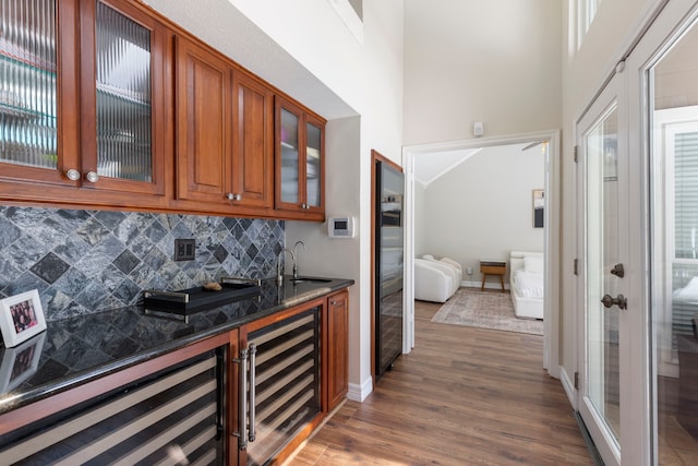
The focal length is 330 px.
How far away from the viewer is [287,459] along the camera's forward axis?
1835 millimetres

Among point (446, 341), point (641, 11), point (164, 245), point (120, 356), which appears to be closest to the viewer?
point (120, 356)

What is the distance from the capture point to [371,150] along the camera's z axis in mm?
2666

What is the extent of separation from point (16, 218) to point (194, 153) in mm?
683

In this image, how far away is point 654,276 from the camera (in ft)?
4.19

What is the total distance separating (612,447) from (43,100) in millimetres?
2834

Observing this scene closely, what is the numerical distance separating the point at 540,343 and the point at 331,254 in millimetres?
2785

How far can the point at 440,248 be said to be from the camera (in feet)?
25.9

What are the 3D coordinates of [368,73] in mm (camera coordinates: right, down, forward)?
(148, -1238, 2582)

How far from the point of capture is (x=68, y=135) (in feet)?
3.59

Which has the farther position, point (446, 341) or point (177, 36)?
point (446, 341)

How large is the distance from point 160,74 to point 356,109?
1.32 m

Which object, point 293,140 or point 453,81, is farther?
point 453,81

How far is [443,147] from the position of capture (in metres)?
3.26

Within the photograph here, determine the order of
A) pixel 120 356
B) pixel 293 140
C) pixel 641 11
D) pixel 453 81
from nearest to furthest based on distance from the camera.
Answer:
1. pixel 120 356
2. pixel 641 11
3. pixel 293 140
4. pixel 453 81

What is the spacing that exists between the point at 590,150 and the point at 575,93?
1.77 feet

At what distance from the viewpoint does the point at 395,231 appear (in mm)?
3121

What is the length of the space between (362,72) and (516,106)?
4.95ft

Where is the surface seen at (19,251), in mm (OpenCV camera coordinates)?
(-1235, 69, 1243)

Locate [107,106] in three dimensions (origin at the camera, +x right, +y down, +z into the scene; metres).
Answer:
(-0.89, -0.47, 1.22)

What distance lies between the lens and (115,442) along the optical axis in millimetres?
1013

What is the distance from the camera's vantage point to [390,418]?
89.0 inches

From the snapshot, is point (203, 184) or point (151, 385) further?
point (203, 184)
